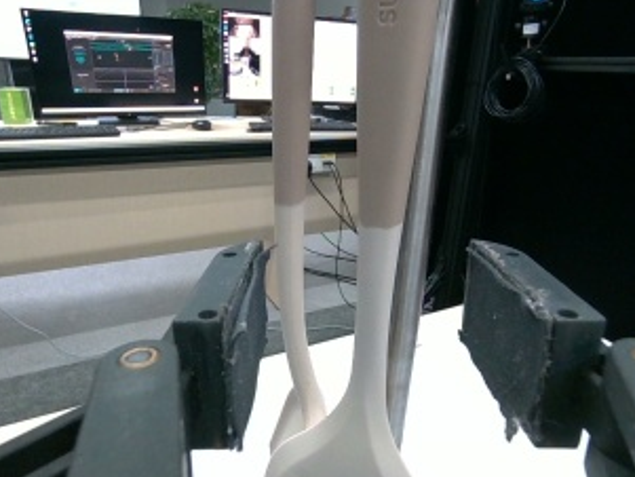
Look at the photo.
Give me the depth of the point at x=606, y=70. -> About 1.15 meters
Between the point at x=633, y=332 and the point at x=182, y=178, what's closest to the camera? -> The point at x=633, y=332
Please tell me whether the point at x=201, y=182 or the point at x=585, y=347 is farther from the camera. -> The point at x=201, y=182
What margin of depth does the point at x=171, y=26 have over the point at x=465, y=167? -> About 0.27 meters
